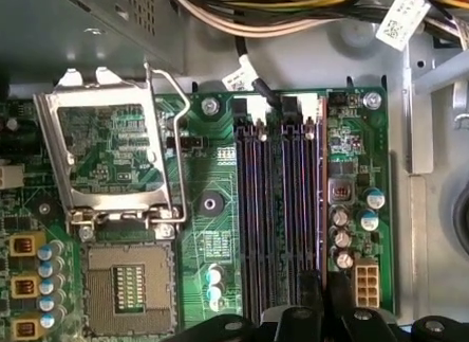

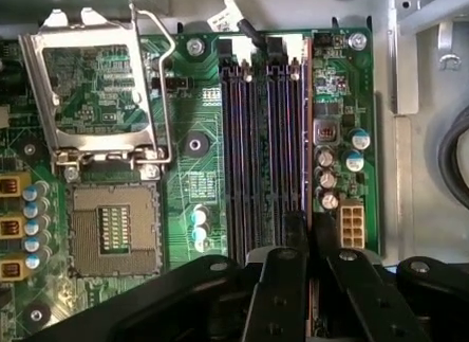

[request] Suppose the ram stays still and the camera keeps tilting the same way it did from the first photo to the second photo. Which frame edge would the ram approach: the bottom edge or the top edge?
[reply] The top edge.
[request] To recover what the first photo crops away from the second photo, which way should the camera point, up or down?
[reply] Down.
